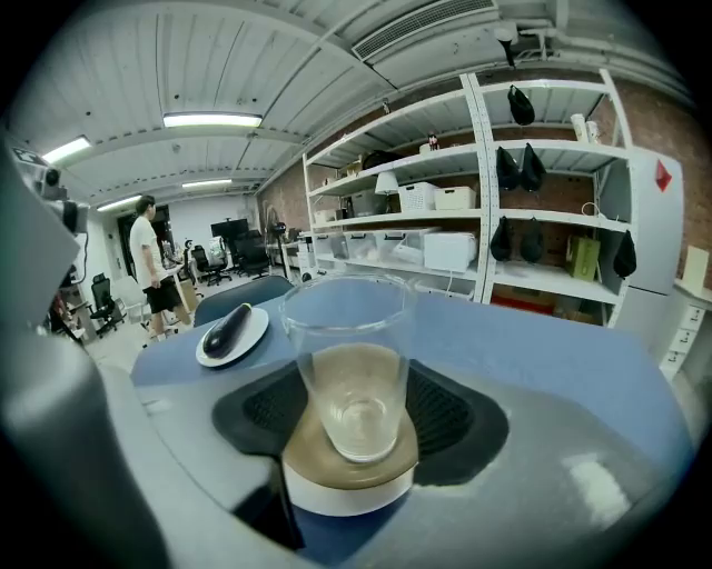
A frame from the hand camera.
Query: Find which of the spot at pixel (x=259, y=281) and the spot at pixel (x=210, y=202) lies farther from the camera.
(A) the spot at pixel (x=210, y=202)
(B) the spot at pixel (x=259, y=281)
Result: (A) the spot at pixel (x=210, y=202)
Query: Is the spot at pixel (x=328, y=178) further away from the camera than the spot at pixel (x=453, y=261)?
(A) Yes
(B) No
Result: (A) Yes
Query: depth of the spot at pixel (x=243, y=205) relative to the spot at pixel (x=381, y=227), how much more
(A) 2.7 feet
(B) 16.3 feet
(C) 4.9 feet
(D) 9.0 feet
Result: (D) 9.0 feet
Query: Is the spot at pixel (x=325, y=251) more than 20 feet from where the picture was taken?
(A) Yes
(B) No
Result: (B) No
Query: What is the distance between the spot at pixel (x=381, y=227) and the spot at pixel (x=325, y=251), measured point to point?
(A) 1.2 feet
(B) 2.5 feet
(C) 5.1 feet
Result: (B) 2.5 feet
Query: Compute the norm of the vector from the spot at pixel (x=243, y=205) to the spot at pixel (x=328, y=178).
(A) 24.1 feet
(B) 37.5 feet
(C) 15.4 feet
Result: (C) 15.4 feet
